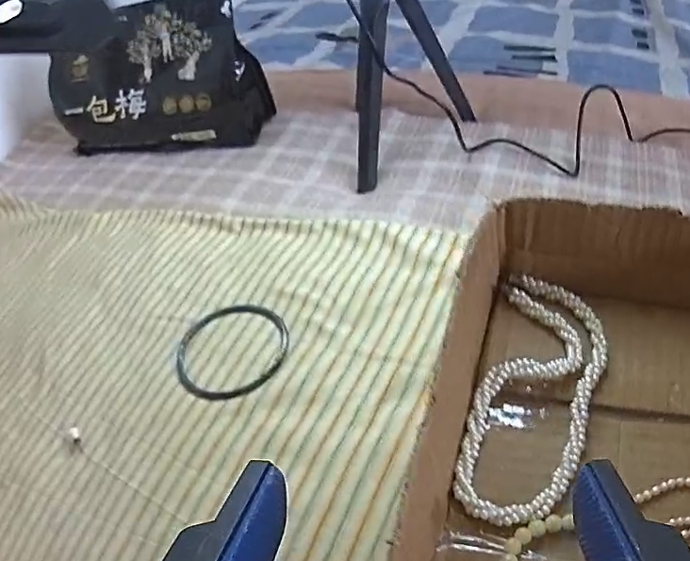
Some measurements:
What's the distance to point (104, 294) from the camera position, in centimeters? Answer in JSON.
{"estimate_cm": 40.6}

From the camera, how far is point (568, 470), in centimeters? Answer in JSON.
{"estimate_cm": 24.1}

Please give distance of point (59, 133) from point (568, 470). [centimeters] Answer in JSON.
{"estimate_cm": 66.7}

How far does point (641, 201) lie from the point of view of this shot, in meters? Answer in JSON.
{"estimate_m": 0.388}

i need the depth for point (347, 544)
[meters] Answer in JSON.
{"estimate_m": 0.245}

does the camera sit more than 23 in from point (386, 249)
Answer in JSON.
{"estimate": false}

